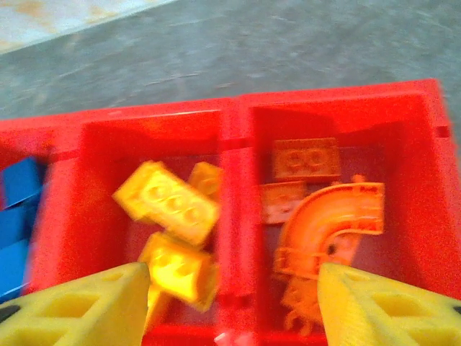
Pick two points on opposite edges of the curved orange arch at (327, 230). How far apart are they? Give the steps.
Real span ≈ 6.5 cm
Opposite edges: (282, 230), (382, 230)
Apparent span = 382 - 282 = 100 px
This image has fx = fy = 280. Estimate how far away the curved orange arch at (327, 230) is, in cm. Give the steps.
Depth = focal length * real span / apparent span = 280 * 6.5 / 100 = 18.2 cm
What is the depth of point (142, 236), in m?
0.246
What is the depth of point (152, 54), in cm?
31.2
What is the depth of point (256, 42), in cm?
29.1
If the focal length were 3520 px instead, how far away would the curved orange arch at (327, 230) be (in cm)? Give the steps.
Depth = focal length * real span / apparent span = 3520 * 6.5 / 100 = 228.8 cm
